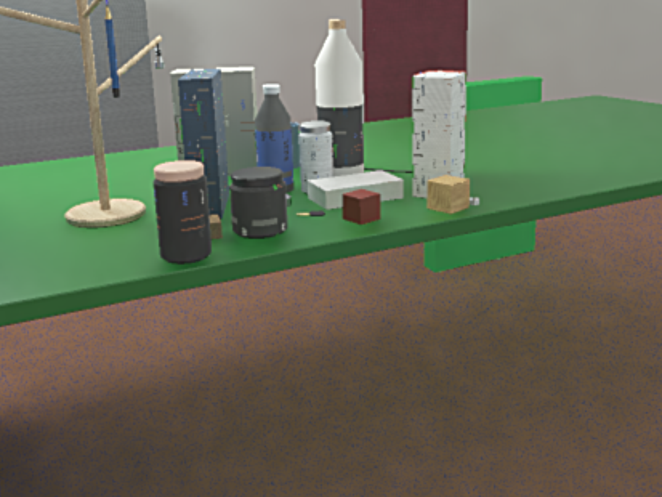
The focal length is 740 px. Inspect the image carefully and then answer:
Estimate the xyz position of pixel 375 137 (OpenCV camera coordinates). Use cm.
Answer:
(11.5, -28.7, 188.0)

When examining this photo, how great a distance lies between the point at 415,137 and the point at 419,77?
0.342 ft

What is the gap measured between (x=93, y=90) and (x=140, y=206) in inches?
8.40

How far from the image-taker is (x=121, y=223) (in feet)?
4.005

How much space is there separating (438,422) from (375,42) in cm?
157.7

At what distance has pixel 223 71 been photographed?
1.452 meters

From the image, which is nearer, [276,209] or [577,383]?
[276,209]

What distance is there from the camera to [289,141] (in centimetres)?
136.6

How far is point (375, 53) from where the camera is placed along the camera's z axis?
282.5 centimetres

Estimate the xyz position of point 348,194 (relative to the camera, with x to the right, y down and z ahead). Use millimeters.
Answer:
(28, -88, 1194)

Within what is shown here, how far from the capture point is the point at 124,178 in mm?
1535

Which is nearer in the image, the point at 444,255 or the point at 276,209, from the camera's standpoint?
the point at 276,209

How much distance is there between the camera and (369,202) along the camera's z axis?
3.890 feet

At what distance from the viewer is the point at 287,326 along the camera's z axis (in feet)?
7.597

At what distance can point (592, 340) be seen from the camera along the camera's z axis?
2175 mm

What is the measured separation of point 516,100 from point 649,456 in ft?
4.559

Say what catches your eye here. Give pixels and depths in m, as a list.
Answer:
- bottle [274, 135]: 1.344 m
- box [438, 127]: 1.269 m
- jar [181, 212]: 1.008 m

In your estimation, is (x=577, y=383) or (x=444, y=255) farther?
(x=444, y=255)
